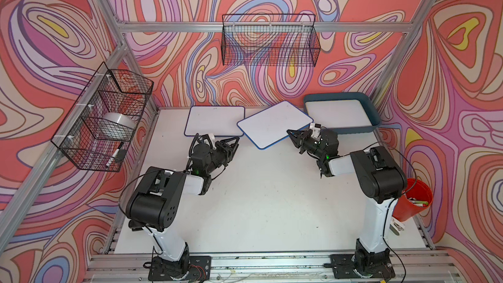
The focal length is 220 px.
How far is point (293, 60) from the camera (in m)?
1.045
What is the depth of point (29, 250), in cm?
55.8
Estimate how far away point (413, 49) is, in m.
0.941
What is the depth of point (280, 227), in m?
0.849
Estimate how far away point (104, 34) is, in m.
0.857
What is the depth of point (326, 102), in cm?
120.5
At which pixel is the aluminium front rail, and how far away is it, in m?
(103, 270), 0.759 m
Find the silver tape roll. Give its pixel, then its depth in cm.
(120, 126), 70.8 cm
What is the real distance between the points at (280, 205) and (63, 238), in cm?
70.2
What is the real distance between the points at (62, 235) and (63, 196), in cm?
11.2
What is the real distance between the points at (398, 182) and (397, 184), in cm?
1.3
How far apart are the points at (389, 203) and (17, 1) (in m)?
1.033
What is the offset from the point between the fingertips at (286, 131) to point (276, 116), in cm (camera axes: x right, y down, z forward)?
-3.3, -6.9, 9.5
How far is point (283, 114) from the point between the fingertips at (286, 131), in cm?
12.8
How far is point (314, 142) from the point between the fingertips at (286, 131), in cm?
13.6
